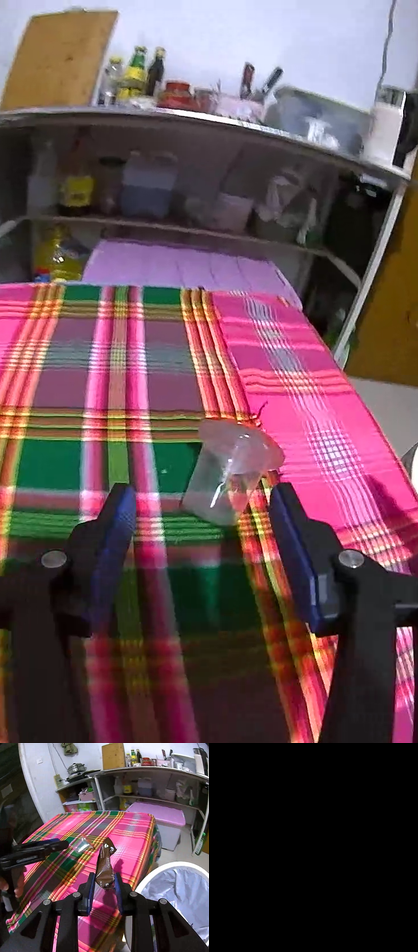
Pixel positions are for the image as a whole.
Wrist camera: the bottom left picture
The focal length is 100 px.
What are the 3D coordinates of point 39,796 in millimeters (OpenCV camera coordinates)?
(-896, -723, 1015)

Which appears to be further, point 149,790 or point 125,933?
point 149,790

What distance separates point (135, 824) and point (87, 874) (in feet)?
0.681

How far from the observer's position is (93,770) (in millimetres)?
940

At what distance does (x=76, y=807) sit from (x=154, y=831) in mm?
1251

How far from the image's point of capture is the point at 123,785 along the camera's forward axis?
973 millimetres

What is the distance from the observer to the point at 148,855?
0.230 m

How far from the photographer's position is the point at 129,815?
345 millimetres

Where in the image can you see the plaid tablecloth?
(88,833)

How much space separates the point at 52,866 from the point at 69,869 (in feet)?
0.200

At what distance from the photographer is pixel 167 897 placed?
0.799 feet

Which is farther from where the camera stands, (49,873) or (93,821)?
(93,821)

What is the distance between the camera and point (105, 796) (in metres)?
0.996

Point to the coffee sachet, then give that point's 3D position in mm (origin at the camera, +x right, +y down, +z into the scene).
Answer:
(104, 867), at (0, 24, 118)

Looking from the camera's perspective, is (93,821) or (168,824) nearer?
(93,821)

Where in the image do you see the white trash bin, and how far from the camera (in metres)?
(183, 865), 0.178 metres

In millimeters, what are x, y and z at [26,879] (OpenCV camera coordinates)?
(-235, 93, 214)

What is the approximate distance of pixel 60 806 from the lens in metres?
1.313

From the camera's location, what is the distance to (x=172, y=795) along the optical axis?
709mm

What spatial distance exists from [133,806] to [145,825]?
717mm
